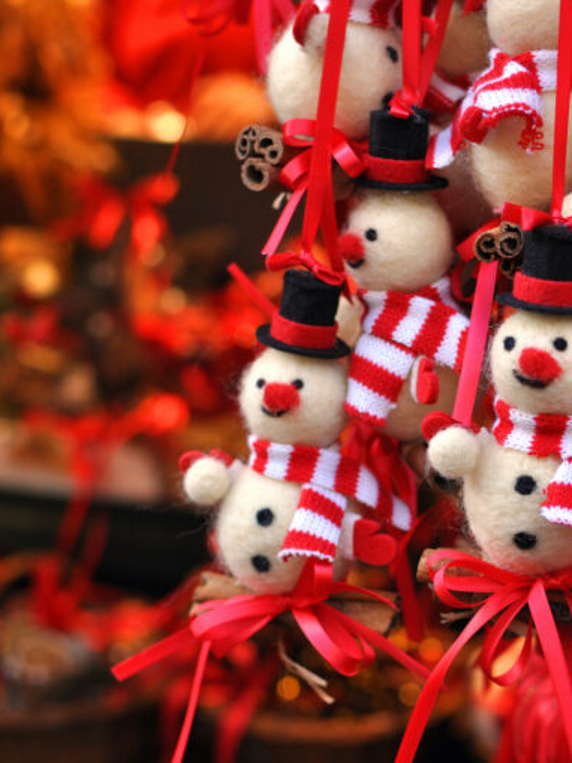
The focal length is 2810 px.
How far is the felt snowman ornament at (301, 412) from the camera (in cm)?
87.6
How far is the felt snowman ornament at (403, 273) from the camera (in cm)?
87.0
